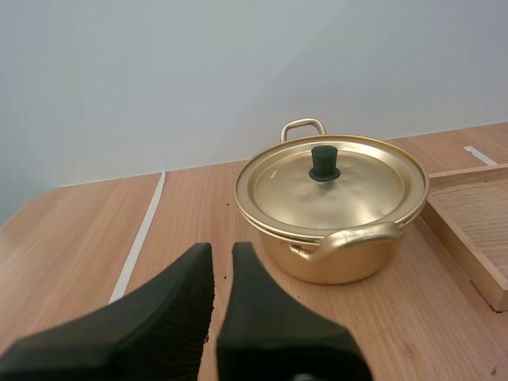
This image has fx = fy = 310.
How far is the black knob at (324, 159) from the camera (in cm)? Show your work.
Real size ~ 3.1 cm
Edge pixels: (324, 145), (324, 181)
Size in the image = 181 - 145 = 36 px
Depth = focal length * real size / size in the image = 310 * 3.1 / 36 = 26.7 cm
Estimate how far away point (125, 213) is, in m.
0.419
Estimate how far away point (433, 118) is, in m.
0.477
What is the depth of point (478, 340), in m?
0.216
